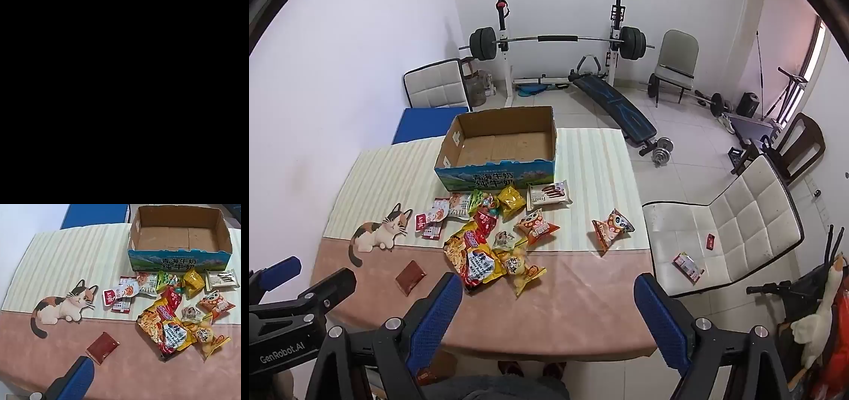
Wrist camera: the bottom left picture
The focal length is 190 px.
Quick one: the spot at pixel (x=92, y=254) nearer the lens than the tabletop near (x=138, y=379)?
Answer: No.
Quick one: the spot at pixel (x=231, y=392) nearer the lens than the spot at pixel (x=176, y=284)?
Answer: Yes.
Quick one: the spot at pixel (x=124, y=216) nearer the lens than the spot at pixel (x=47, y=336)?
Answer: No.
